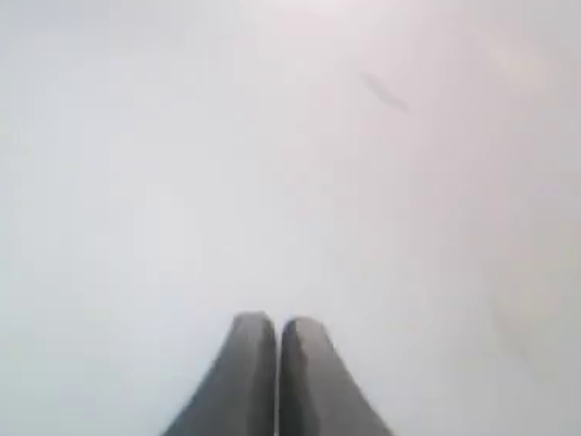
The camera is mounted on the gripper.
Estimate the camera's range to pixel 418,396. Roughly 208 millimeters.
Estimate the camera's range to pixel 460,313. Roughly 222 millimeters.
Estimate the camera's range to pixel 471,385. Roughly 210 millimeters.
